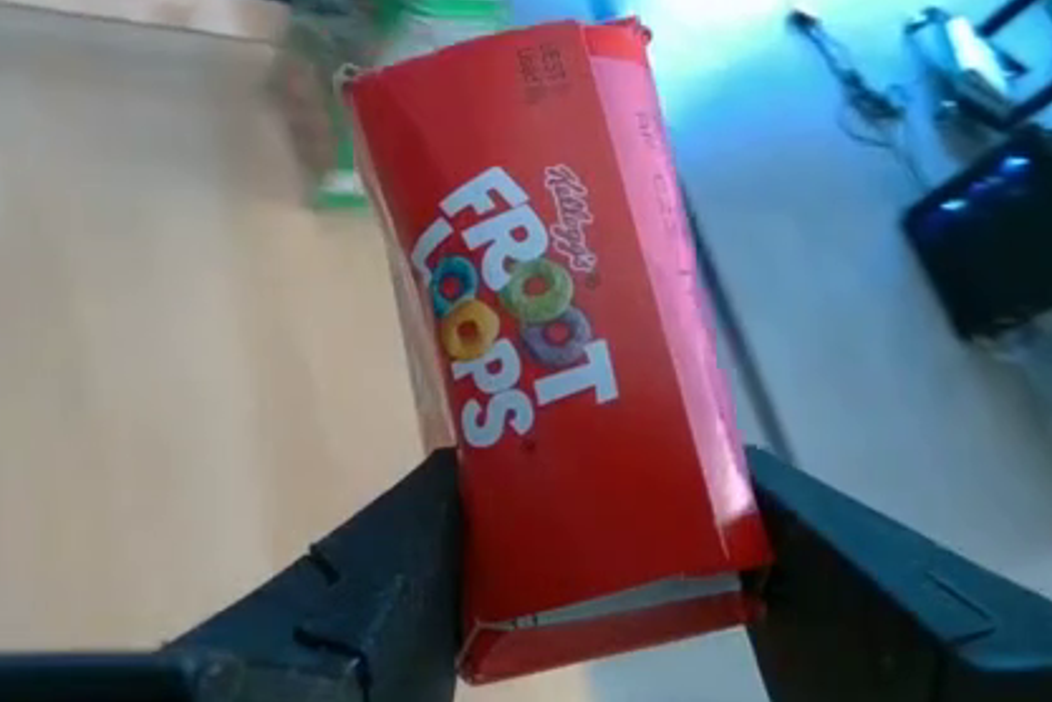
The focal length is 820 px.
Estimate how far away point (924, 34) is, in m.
3.401
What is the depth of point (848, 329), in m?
2.260
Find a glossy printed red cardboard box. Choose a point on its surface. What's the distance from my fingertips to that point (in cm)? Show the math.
Where the fingertips would meet: at (610, 479), depth: about 10.9 cm
Glossy printed red cardboard box: at (553, 417), depth: about 8.6 cm
Ahead = object depth - fingertip depth = 8.6 - 10.9 = -2.3 cm
Right of the fingertips: about -0.8 cm
Down from the fingertips: about -1.0 cm
Distance = sqrt(ahead^2 + right^2 + down^2) = sqrt((-2.3)^2 + (-0.8)^2 + (-1.0)^2) = 2.6 cm
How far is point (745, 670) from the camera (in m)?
1.590
